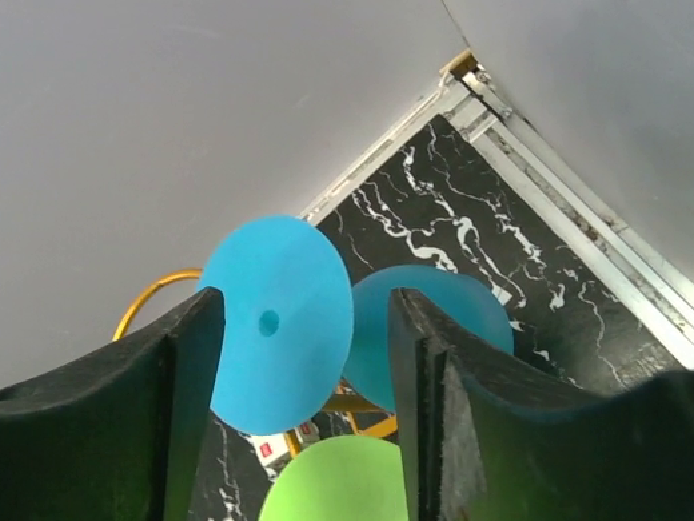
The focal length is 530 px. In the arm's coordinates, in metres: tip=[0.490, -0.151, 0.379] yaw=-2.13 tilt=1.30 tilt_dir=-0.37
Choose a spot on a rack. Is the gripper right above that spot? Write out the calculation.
Rack: pixel (143, 297)
Where the gripper would land: (339, 308)
Offset right in the image ≈ -0.105 m
Offset up in the image ≈ 0.021 m
Image right, in the arm's axes = (cos(yaw), sin(yaw)) = (cos(-2.13), sin(-2.13)) = (-0.531, -0.848)
Image up, in the arm's axes = (-sin(yaw), cos(yaw)) = (0.848, -0.531)
Move = offset right * image right + offset up * image up = -0.105 * (-0.531, -0.848) + 0.021 * (0.848, -0.531) = (0.074, 0.078) m
Target = tip + move = (0.490, -0.151) + (0.074, 0.078) = (0.564, -0.073) m
Length of the move = sqrt(0.074^2 + 0.078^2) = 0.108 m
Lined up (within 0.02 m)? 0.108 >= 0.02, so no
